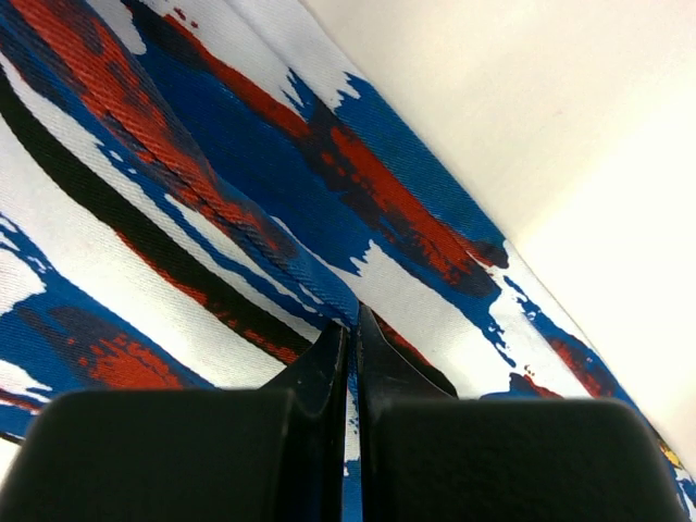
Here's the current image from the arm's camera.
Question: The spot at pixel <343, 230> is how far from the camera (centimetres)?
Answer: The depth of the spot at pixel <343, 230> is 15.4 centimetres.

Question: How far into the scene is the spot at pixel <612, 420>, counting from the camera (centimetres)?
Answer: The distance from the camera to the spot at pixel <612, 420> is 3.3 centimetres.

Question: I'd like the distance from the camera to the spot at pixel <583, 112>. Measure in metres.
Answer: The depth of the spot at pixel <583, 112> is 0.167 metres.

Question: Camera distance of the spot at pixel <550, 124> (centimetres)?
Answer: In this image, the depth of the spot at pixel <550, 124> is roughly 16.5 centimetres.

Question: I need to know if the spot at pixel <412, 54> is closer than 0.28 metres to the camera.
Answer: yes

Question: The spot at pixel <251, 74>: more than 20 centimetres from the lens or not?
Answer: no

